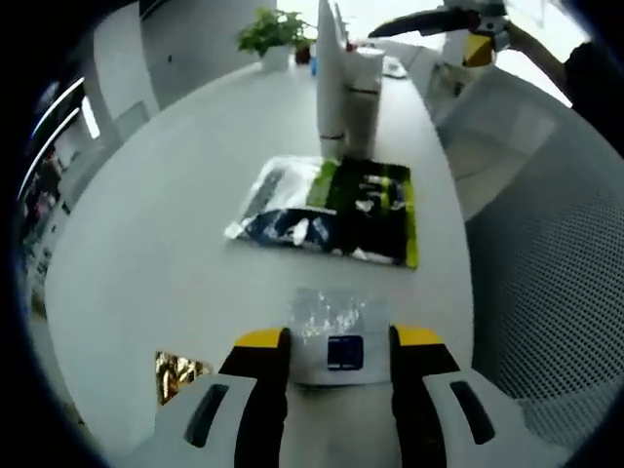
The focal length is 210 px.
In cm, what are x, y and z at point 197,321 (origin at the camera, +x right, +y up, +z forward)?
(-10.2, -6.1, 12.4)

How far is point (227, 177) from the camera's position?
21.3 centimetres

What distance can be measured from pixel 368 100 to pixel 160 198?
0.925 feet

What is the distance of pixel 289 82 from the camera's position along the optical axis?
47.4 centimetres

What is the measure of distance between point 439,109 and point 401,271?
6.934 feet

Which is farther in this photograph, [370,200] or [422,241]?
[370,200]

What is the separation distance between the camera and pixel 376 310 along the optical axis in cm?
12.8

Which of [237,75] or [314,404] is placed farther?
[237,75]

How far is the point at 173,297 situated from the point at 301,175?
0.556 feet

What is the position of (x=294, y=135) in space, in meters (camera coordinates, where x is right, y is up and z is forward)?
(-0.051, 0.146, 0.258)

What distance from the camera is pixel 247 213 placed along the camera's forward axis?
0.178 m

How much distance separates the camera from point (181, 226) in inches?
6.92

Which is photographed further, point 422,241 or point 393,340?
point 422,241

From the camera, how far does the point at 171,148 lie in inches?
11.55

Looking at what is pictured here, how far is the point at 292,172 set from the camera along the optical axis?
8.12 inches

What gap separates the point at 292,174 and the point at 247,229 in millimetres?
77

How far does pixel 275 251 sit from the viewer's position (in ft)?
0.514

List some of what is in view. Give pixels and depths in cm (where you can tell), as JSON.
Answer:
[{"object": "small clear sachet", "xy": [331, 336]}, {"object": "flat green-and-black packet", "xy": [336, 210], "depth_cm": 17.5}, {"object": "white table", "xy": [166, 215], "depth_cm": 18.6}, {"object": "white tube", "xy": [331, 73], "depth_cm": 13.1}, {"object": "gold sachet", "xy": [175, 375]}]
